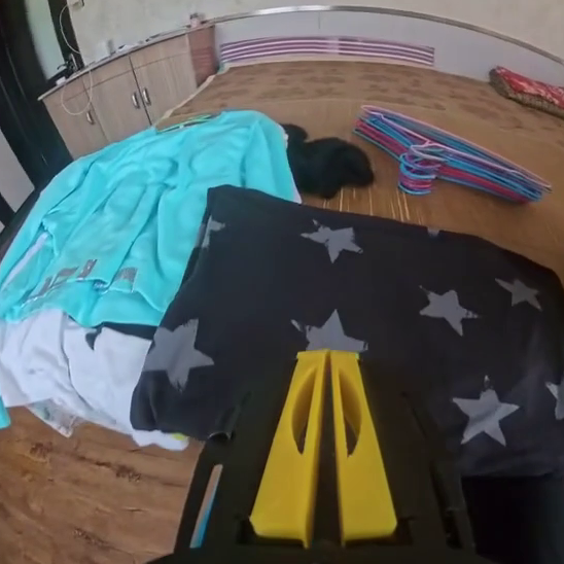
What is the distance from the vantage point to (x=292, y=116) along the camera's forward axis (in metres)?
0.856

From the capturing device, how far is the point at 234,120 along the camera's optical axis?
586mm

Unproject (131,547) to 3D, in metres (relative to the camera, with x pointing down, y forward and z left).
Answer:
(0.768, 0.600, 0.531)

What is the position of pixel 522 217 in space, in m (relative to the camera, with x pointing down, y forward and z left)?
(-0.168, 0.481, -0.491)

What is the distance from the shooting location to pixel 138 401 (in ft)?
0.827

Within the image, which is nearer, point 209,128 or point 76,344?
point 76,344

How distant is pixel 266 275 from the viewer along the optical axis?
344mm

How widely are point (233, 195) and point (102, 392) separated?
317 mm

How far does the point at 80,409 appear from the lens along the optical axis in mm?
360

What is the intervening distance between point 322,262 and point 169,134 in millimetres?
485

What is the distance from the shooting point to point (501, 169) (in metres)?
0.452

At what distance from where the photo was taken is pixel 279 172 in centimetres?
47.4

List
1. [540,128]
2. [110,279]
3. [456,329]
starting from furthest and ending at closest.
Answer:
1. [540,128]
2. [110,279]
3. [456,329]

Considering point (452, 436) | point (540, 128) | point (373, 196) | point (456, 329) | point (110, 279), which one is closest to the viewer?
point (452, 436)

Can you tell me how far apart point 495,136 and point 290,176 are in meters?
0.802

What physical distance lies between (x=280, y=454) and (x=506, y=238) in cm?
57.1

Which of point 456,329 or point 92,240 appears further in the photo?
point 92,240

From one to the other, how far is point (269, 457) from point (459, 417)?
0.248 meters

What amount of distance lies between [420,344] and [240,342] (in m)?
0.193

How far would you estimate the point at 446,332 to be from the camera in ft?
0.952

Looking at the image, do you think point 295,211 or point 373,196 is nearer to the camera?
point 295,211

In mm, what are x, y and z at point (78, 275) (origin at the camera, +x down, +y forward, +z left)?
(-24, 362, 283)

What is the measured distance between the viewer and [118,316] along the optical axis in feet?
1.079
